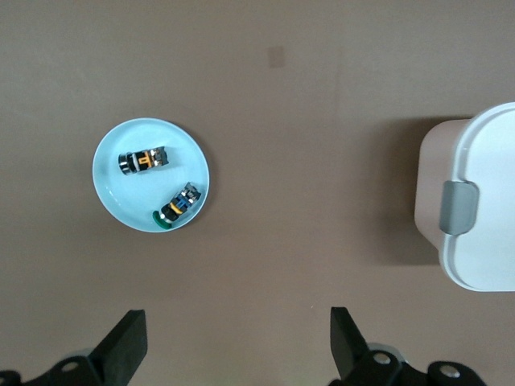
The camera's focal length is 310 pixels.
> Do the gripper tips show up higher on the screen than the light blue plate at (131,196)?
No.
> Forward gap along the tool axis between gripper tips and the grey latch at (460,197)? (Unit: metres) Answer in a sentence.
Projected onto the approach axis, the distance from the fingertips to the grey latch at (460,197) comes to 0.203 metres.
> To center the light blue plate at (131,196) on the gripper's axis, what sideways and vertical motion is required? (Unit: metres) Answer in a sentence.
To line the gripper up with the light blue plate at (131,196) in its own frame, it should move 0.203 metres to the left and 0.031 metres up.
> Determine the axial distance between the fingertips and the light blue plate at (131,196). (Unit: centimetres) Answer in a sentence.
For the fingertips to be even with the light blue plate at (131,196), the arm must advance 35.4 centimetres.
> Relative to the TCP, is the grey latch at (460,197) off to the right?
Yes.
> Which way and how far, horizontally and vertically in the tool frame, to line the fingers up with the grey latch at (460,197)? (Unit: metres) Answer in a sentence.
In the gripper's frame, pointing the fingers straight at the grey latch at (460,197) calls for a shift of 0.245 metres to the right and 0.044 metres up.
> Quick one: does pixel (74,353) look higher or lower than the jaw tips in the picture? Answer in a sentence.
In the picture, pixel (74,353) appears lower than the jaw tips.
